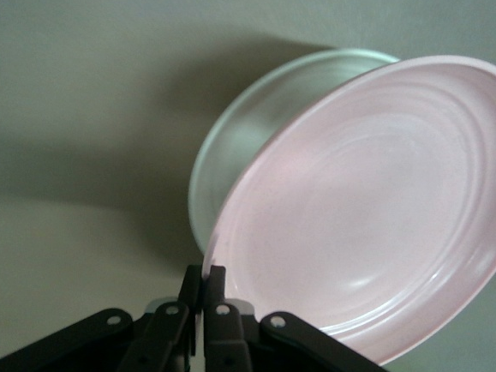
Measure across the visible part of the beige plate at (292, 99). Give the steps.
Physical size ~ 15.3 cm
Edges: (188, 206), (347, 49)
Size in the image = sqrt((347 - 188)**2 + (206 - 49)**2) = 223 px
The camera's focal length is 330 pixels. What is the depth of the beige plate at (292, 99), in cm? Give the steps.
Depth = focal length * physical size / size in the image = 330 * 15.3 / 223 = 22.6 cm
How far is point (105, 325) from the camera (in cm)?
10.9
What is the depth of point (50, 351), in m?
0.097
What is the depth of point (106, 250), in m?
0.253
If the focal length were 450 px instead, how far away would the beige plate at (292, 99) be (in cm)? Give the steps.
Depth = focal length * physical size / size in the image = 450 * 15.3 / 223 = 30.9 cm
